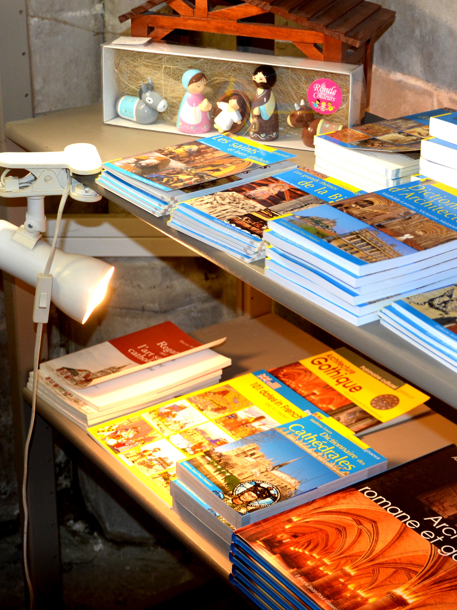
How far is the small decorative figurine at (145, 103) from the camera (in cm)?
165.2
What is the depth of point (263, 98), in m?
1.58
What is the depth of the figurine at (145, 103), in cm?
165.2
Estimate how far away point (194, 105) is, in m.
1.61
